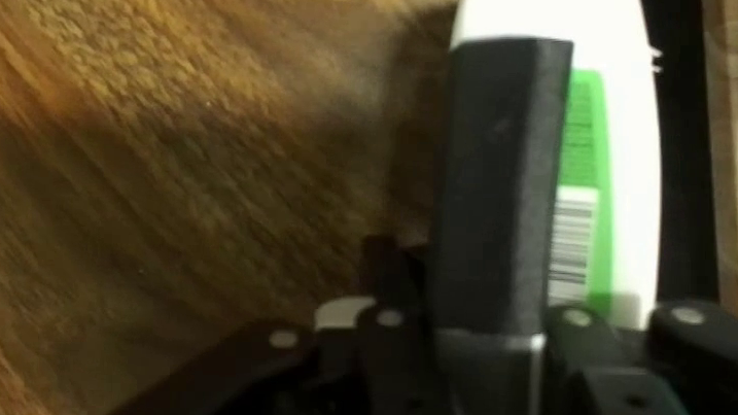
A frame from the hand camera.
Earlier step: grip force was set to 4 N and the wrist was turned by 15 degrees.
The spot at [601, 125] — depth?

The depth is 0.147 m.

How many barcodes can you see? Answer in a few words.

Just one

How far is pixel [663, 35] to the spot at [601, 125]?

I'd say 0.389 m.

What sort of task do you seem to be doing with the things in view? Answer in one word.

Handling

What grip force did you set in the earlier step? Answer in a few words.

4 N

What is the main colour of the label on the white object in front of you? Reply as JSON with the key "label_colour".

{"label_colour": "green"}

